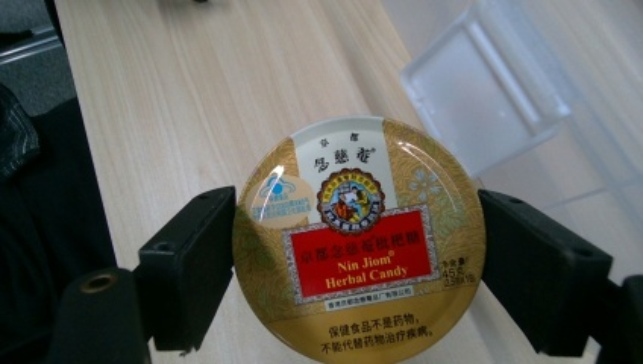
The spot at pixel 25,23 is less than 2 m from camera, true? yep
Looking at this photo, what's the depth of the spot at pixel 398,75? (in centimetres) From the lens, the spot at pixel 398,75 is about 23.8 cm away.
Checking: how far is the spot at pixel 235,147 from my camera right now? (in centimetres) The depth of the spot at pixel 235,147 is 22.8 cm.
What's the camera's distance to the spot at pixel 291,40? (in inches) From the lens, the spot at pixel 291,40 is about 9.8 in away.
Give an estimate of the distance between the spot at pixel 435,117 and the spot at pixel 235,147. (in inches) Between the spot at pixel 435,117 and the spot at pixel 235,147, the distance is 5.2 in.
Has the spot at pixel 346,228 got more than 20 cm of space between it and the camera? nope
